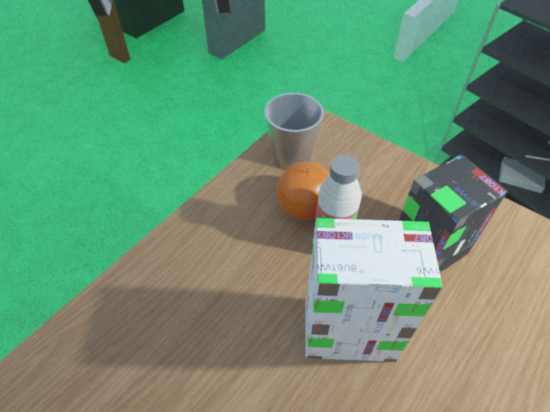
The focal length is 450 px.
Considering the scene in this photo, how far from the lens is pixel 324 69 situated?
2.392 m

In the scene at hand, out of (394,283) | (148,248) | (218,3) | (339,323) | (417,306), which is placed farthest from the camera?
(148,248)

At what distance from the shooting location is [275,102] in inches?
24.61

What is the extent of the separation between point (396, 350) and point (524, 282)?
0.675ft

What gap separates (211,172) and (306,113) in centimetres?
133.3

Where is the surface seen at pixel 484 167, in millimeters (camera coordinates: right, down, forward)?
(806, -147, 1737)

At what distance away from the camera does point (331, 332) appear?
430 mm

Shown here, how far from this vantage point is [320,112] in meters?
0.609

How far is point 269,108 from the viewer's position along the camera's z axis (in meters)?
0.619

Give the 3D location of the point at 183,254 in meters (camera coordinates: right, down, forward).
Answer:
(-0.116, 0.061, 0.570)

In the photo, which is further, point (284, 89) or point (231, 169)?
point (284, 89)

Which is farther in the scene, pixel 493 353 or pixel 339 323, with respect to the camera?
pixel 493 353

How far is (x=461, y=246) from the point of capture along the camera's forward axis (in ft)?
1.715

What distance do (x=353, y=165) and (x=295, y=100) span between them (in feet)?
0.677

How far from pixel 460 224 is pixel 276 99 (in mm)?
299

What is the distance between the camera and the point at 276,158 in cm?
65.0

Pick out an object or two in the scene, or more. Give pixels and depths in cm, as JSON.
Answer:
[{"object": "box", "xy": [368, 288], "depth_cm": 35.9}, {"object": "cup", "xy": [293, 118], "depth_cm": 65.5}]

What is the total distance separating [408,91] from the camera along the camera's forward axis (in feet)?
7.479
